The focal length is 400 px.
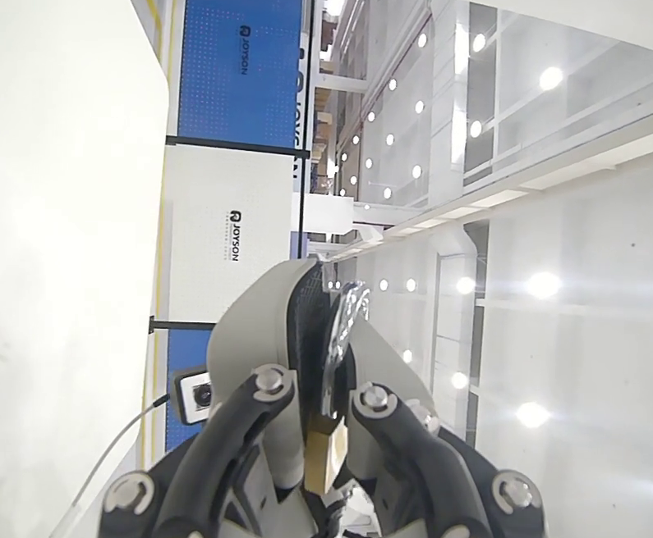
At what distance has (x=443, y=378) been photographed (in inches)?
350.34

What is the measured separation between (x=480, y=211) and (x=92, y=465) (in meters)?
8.76

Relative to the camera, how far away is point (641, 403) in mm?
5439

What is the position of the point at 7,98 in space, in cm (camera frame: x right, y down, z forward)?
(-20.5, -11.0, 25.2)

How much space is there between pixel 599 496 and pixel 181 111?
800.3 centimetres

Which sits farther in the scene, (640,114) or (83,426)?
(640,114)

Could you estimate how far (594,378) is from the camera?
6111 millimetres

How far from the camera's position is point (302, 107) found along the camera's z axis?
10.556 feet

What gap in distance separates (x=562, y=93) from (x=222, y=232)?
237.15 inches

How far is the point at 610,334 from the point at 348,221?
5.82 metres

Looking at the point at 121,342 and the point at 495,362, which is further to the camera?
the point at 495,362

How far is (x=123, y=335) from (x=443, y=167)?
8.87 m

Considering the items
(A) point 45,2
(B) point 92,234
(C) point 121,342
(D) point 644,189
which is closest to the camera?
(A) point 45,2

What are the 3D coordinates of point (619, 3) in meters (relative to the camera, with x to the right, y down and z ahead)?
(2.424, -2.209, 3.173)

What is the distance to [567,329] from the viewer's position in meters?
6.61

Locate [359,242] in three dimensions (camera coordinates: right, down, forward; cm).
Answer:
(87.4, -69.7, 1046.2)

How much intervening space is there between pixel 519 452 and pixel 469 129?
6647 mm

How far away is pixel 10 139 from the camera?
0.844ft

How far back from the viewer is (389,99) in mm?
10101

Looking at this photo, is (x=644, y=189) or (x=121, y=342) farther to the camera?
(x=644, y=189)

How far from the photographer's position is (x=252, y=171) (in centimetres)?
316.7

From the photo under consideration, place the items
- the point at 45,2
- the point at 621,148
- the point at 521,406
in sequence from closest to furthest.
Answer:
1. the point at 45,2
2. the point at 621,148
3. the point at 521,406

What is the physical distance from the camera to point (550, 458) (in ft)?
22.00
